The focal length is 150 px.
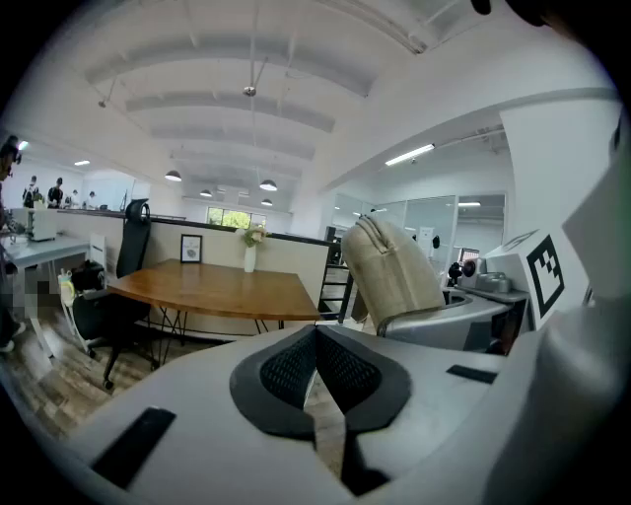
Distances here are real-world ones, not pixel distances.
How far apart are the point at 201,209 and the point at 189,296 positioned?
241.82 inches

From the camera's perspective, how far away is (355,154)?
203.4 cm

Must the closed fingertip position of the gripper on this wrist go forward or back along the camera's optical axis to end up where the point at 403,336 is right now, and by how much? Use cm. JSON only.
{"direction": "back", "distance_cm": 3.1}

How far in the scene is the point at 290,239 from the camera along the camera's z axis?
1.152 metres

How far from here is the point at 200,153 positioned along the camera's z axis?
359.5 centimetres

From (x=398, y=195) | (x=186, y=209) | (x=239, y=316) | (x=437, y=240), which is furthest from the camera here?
(x=186, y=209)

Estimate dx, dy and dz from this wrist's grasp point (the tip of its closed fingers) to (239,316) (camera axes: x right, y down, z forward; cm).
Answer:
(-29.9, 18.9, 38.6)

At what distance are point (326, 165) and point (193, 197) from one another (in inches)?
202.87

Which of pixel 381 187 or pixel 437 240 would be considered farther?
pixel 381 187

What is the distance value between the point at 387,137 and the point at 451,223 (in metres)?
2.134

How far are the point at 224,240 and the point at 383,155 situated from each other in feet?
6.326

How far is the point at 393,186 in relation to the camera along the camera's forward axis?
3498 millimetres

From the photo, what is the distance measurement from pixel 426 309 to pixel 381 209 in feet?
14.784

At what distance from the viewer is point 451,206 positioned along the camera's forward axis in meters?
2.277

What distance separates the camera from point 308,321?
0.595m

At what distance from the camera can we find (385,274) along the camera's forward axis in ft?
0.317

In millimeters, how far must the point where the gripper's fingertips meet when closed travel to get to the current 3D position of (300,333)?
26

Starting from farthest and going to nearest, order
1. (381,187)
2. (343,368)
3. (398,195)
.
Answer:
(381,187) > (398,195) > (343,368)

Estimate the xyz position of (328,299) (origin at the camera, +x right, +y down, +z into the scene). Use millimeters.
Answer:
(128, 501, 1512)

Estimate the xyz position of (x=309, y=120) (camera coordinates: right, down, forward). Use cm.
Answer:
(-17.1, -298.5, 273.8)

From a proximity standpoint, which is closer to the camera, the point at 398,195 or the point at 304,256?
the point at 304,256

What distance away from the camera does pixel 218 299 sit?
54.3cm

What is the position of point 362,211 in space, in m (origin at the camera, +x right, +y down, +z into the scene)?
(1.363, -1.199, 4.245)

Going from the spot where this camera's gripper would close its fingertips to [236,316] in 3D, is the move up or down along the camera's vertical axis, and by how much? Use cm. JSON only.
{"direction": "down", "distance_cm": 18.9}

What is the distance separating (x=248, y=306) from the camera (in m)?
0.554

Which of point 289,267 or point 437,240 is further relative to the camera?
point 437,240

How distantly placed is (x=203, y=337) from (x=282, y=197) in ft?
18.656
